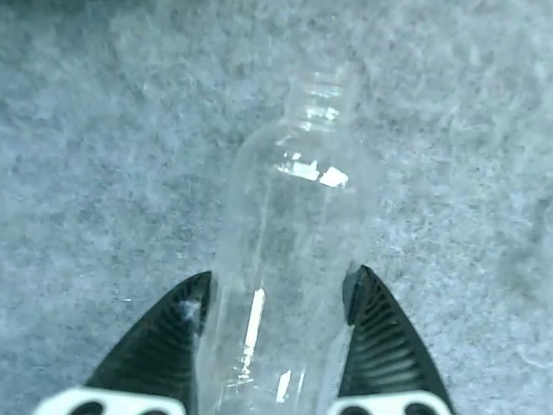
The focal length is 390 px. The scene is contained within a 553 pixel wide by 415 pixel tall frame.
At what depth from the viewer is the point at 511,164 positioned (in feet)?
0.451

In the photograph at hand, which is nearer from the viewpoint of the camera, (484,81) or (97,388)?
(97,388)

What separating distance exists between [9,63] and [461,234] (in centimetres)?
16.1

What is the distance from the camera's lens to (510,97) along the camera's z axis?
0.132 m

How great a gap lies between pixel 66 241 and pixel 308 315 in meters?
0.088

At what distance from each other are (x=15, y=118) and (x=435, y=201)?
5.62 inches

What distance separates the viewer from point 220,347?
14.0cm

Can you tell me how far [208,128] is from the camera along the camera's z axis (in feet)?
0.420

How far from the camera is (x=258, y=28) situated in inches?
4.78

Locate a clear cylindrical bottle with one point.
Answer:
[294, 217]

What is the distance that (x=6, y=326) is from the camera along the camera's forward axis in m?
0.142

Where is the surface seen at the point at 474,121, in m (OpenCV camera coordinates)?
(0.064, -0.029, 0.133)

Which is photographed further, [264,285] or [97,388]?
[264,285]

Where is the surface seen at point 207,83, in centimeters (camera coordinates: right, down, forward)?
(-2.5, -4.0, 12.5)

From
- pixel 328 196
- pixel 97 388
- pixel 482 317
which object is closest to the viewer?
pixel 97 388

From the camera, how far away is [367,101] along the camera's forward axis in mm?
129

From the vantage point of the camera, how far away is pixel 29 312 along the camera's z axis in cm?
14.1

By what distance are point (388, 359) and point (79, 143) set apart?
0.113 meters
